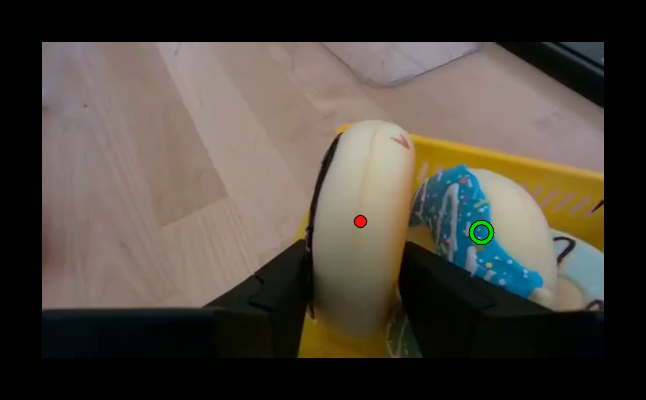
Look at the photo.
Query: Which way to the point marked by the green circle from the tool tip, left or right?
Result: right
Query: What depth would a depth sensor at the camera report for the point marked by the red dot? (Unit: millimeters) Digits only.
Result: 75
